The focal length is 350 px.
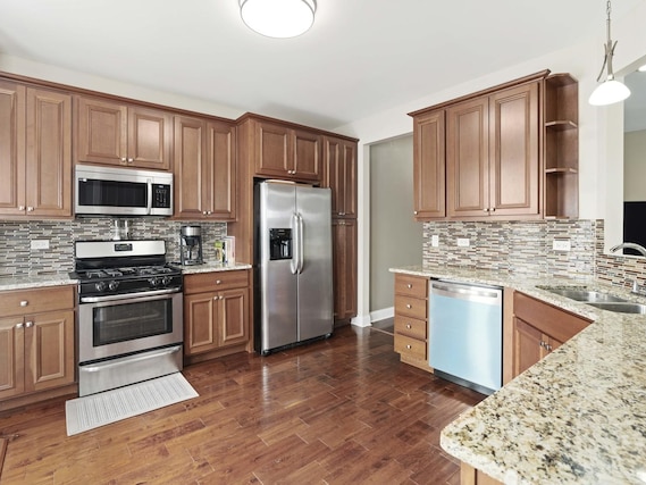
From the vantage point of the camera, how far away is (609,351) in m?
1.11

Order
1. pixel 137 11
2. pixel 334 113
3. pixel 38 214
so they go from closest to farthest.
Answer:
pixel 137 11, pixel 38 214, pixel 334 113

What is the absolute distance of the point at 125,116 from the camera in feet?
9.99

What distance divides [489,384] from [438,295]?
0.75m

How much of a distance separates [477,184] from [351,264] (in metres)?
1.95

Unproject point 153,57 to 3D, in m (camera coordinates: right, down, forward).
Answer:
(-1.38, -1.51, 2.81)

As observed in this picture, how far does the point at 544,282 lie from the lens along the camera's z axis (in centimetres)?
254

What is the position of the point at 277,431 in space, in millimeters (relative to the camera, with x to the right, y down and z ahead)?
(-291, 1199, 2209)

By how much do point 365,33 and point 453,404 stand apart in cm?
277

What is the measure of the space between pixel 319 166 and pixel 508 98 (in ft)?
6.56

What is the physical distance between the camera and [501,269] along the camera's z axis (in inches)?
123

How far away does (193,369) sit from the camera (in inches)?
125

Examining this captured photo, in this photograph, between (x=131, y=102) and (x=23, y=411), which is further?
(x=131, y=102)

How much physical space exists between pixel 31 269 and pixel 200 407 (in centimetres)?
186

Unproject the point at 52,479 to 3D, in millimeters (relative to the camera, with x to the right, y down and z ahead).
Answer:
(-1385, 1215, 1759)

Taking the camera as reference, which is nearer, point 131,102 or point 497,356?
point 497,356

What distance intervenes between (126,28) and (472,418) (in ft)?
9.92

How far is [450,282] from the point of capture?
2882 millimetres

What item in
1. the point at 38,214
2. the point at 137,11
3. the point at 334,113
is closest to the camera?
the point at 137,11

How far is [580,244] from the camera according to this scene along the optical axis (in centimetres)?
268

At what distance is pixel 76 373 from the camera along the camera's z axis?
263cm

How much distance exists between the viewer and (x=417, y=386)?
284 cm
